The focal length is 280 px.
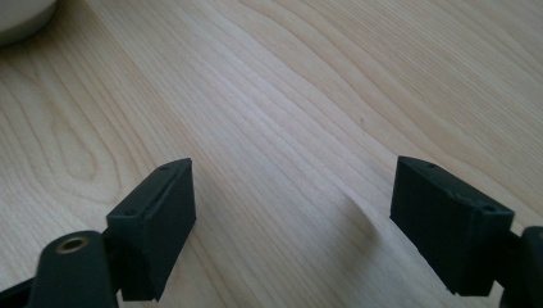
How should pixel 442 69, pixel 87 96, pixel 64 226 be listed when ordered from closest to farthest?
pixel 64 226
pixel 87 96
pixel 442 69

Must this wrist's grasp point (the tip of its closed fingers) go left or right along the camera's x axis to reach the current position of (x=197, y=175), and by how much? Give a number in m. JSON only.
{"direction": "left", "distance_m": 0.038}

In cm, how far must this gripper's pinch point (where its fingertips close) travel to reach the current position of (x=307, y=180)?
0.9

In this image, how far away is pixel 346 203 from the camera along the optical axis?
0.375 feet

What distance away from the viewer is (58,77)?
0.121m

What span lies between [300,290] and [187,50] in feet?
0.389

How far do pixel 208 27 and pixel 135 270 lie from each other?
125 mm

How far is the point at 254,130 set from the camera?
123 millimetres

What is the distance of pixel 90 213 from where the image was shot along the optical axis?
9.9 centimetres

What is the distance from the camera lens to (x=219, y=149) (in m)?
0.117

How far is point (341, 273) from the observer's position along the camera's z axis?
0.102 metres

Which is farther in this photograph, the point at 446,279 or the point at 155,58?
the point at 155,58

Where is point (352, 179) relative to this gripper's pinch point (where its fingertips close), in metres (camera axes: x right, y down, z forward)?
(0.026, 0.004, 0.007)

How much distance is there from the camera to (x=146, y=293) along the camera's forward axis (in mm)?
63

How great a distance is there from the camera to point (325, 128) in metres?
0.128

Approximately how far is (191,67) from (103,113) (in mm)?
44

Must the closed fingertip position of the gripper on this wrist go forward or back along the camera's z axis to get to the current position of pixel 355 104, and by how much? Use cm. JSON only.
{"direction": "forward", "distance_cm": 2.4}

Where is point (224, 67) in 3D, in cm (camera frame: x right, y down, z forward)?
(-2.3, -4.2, 13.6)

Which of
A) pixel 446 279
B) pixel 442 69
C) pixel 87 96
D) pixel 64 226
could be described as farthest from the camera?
pixel 442 69

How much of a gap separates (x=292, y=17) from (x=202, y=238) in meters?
0.128

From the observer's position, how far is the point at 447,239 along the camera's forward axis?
0.226 ft

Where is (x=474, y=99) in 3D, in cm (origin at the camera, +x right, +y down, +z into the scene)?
(11.0, -2.9, 14.9)

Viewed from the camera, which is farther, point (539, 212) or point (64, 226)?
point (539, 212)

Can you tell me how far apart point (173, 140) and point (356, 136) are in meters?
0.081

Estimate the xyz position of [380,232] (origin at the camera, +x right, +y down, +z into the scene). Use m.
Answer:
(0.044, 0.032, 0.111)

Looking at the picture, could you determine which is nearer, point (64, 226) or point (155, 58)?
point (64, 226)

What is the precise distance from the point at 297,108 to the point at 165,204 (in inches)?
3.18
